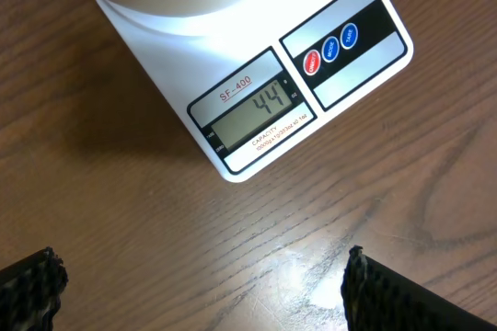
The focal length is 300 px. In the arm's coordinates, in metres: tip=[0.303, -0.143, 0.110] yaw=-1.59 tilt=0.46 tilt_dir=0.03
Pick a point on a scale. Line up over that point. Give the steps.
Scale: at (259, 106)
Where the gripper would land: (207, 212)
Offset right in the picture ~ 0.033 m
Offset up in the picture ~ 0.074 m
Picture right, in the arm's axes = (cos(yaw), sin(yaw)) = (cos(-1.59), sin(-1.59)) = (-0.019, -1.000)
Picture up, in the arm's axes = (-sin(yaw), cos(yaw)) = (1.000, -0.019)
Move = offset right * picture right + offset up * picture up = 0.033 * (-0.019, -1.000) + 0.074 * (1.000, -0.019) = (0.073, -0.034) m
New position = tip + move = (0.303, -0.143) + (0.073, -0.034) = (0.376, -0.177) m
Distance to move = sqrt(0.073**2 + (-0.034)**2) = 0.081 m
Lined up before the move (within 0.02 m)? 0.081 >= 0.02, so no
